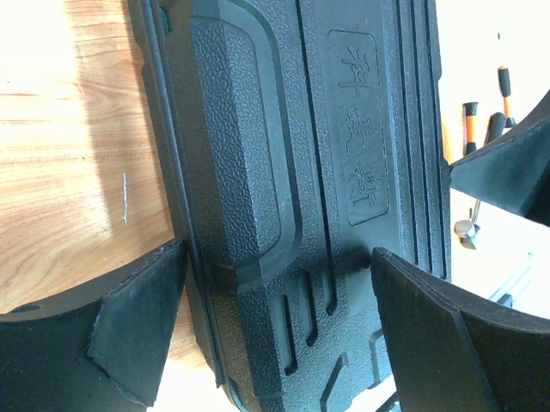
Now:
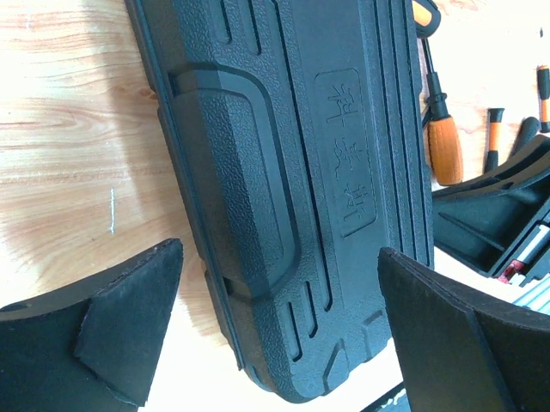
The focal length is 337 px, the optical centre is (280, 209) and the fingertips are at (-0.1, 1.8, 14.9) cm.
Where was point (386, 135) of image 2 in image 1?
[402, 116]
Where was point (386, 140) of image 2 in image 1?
[402, 122]
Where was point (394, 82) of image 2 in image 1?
[413, 61]
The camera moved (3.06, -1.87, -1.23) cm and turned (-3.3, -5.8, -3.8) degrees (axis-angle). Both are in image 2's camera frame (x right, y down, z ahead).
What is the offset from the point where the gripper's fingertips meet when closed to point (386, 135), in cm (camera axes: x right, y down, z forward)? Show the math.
In image 1: (402, 116)
Lens distortion: small
With the camera's turn undone = (402, 116) rotated by (3.3, 5.8, 3.8) degrees = (452, 100)
Shift in x = 452 - 386 = 66 px
Pixels from centre = 452 - 280 = 172 px
Depth = (focal length * move right - pixels from centre * move ahead) / shift = (337 * 3.06 - 172 * (-1.23)) / 66 = (1031.22 - (-211.56)) / 66 = 1242.78 / 66 = 18.8 cm
Right of the camera = (x - centre x) * depth / focal length = (386 - 280) * 18.8 / 337 = 5.9 cm
Down from the camera = (y - centre y) * depth / focal length = (135 - 209) * 18.8 / 337 = -4.1 cm
Offset = (right, down, depth) - fingertips = (5.9, -4.1, 18.8) - (-0.1, 1.8, 14.9) = (6.0, -5.9, 3.9) cm
Is that point where the fingertips would close? no
